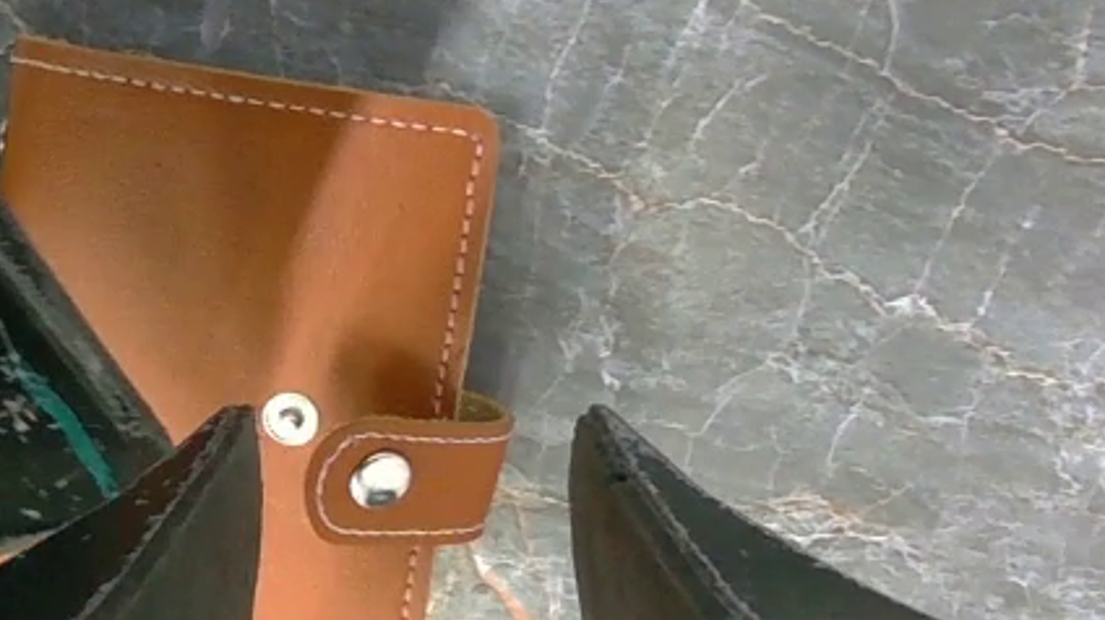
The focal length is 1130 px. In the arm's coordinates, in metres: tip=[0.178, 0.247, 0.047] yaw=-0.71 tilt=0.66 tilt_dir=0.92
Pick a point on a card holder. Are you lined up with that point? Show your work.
Card holder: at (251, 212)
Where the gripper would land if it went straight down: (423, 373)
Offset right in the picture ≈ -0.026 m
Offset up in the picture ≈ 0.025 m
Picture right, in the arm's axes = (cos(yaw), sin(yaw)) = (cos(-0.71), sin(-0.71)) = (0.758, -0.652)
Picture up, in the arm's axes = (-sin(yaw), cos(yaw)) = (0.652, 0.758)
Move = offset right · picture right + offset up · picture up = -0.026 · (0.758, -0.652) + 0.025 · (0.652, 0.758) = (-0.003, 0.036) m
New position = tip + move = (0.178, 0.247) + (-0.003, 0.036) = (0.175, 0.283) m
Distance to move = √((-0.003)² + 0.036²) = 0.036 m
Lined up (within 0.02 m)? 0.036 ≥ 0.02, so no
